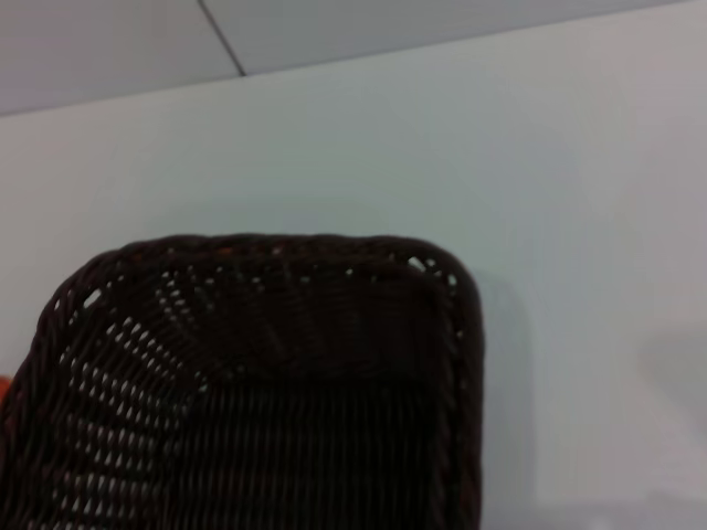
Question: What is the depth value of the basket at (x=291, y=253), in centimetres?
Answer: Close to 29.4 centimetres.

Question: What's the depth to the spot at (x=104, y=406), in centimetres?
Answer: It's roughly 34.0 centimetres from the lens.

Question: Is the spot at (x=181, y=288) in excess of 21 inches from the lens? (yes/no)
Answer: No.

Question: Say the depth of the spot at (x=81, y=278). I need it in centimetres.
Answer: It's roughly 32.0 centimetres from the lens.

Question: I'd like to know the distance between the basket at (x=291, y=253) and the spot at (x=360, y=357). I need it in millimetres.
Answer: It's about 86 millimetres.

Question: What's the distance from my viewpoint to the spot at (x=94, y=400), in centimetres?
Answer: 33.5 centimetres.

